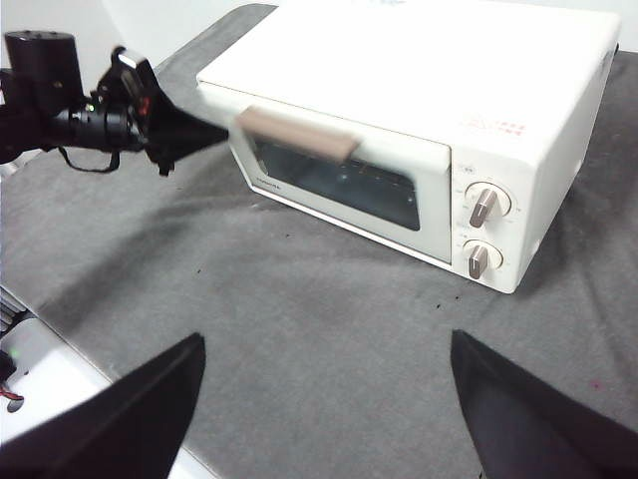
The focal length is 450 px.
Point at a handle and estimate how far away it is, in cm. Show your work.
Location: (296, 134)
Endpoints: (293, 147), (300, 120)
Span in pixels = sqrt((300 - 293)**2 + (147 - 120)**2) = 28 px
Physical span ~ 2.6 cm
Distance = focal length * physical span / span in pixels = 450 * 2.6 / 28 = 41.8 cm
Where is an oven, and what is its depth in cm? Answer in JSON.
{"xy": [418, 69], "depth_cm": 40.7}
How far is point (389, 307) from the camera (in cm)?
49.2
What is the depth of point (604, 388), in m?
0.40
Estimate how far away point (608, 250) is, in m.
0.48
